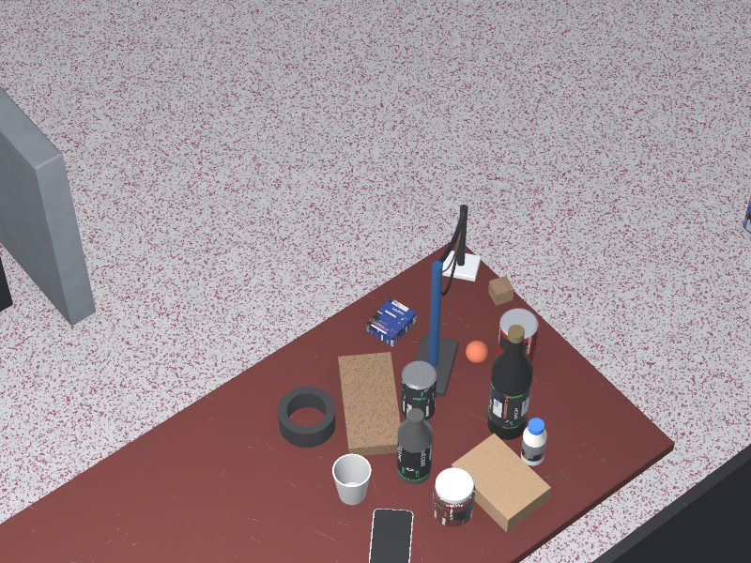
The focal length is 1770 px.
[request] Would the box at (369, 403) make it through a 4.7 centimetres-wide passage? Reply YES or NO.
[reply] NO
